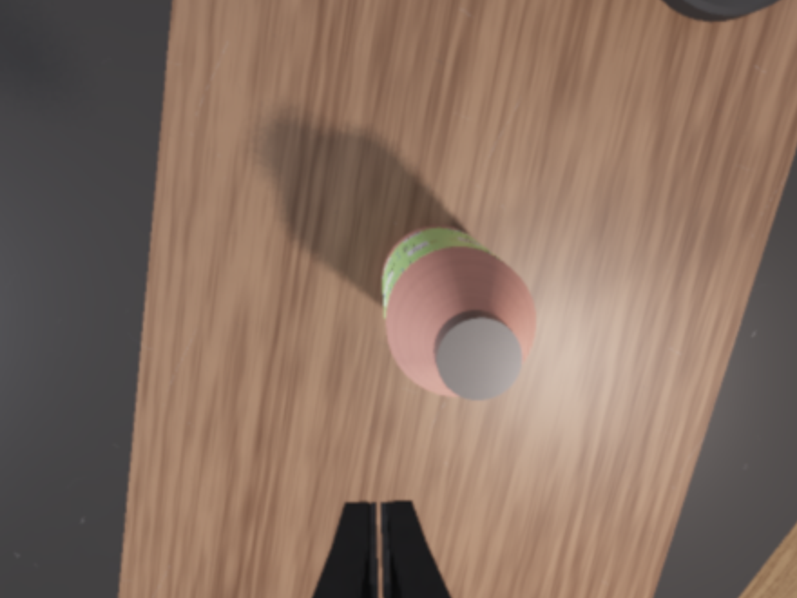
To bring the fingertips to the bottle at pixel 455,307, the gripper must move 3.0 cm right, 2.7 cm up and 10.6 cm forward.
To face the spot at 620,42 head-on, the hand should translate 13.3 cm right and 13.8 cm up.
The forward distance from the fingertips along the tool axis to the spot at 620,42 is 24.8 cm.
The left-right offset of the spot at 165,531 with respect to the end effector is 13.4 cm left.
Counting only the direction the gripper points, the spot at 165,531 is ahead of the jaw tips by 24.2 cm.
